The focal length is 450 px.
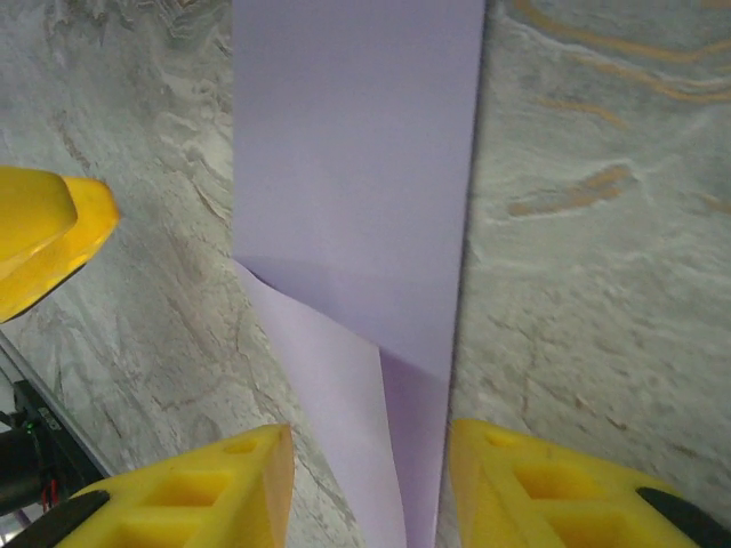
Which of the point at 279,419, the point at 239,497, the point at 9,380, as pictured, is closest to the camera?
the point at 239,497

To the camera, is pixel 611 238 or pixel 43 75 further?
pixel 43 75

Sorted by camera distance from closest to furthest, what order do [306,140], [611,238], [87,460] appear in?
[611,238] → [306,140] → [87,460]

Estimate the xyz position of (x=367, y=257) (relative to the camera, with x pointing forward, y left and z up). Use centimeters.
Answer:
(12.5, 0.0, 0.5)

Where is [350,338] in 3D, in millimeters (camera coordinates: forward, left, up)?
(132, 5, -19)

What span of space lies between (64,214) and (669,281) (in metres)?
0.141

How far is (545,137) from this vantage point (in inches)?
3.55

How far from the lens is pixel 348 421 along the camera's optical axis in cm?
13.5

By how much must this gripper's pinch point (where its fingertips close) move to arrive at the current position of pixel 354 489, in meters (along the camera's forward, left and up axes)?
(0.044, 0.005, -0.031)

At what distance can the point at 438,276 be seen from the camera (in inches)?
4.35

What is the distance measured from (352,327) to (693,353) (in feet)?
0.269

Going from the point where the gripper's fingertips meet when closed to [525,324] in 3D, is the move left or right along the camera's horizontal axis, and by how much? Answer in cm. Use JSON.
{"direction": "right", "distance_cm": 3.4}

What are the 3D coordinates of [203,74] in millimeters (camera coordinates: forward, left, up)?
(170, 63, 77)

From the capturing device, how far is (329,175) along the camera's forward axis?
13.1 centimetres

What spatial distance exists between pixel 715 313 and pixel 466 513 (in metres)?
0.056

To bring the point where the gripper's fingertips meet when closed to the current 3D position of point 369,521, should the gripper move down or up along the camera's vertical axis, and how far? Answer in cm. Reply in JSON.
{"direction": "down", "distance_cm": 4.0}

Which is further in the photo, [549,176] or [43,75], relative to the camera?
[43,75]

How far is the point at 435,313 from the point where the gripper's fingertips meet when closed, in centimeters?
3.6

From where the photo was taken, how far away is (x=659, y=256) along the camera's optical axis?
79 mm

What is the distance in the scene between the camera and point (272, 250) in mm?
153

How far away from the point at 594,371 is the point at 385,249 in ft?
0.190

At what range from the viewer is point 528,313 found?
9.6 centimetres

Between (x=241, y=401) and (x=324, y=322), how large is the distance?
64 millimetres

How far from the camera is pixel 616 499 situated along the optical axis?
61 mm

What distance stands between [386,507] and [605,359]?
77 mm

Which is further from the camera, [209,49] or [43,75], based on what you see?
[43,75]

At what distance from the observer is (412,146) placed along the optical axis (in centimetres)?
11.1
